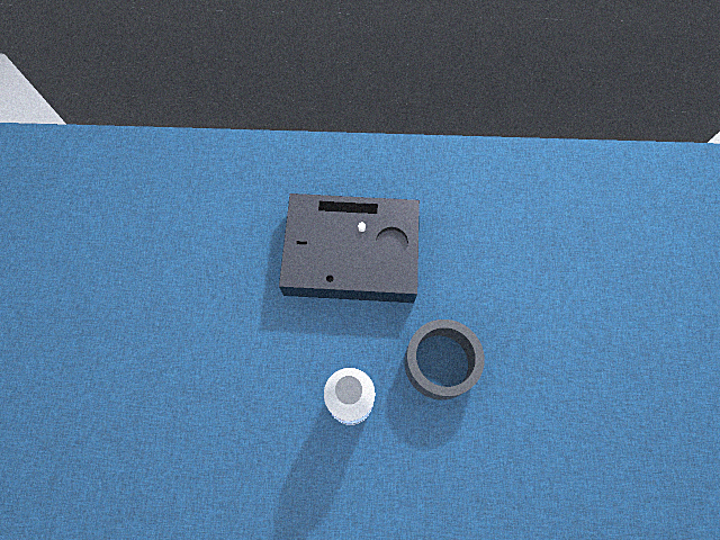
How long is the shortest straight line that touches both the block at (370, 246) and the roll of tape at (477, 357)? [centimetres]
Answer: 4.2
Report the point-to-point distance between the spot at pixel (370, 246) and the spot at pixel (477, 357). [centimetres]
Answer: 20.5
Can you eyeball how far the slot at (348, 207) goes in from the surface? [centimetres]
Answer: 3.0
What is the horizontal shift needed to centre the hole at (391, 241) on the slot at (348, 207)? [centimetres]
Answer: 8.1
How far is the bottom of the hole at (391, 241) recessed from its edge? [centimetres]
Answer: 1.0
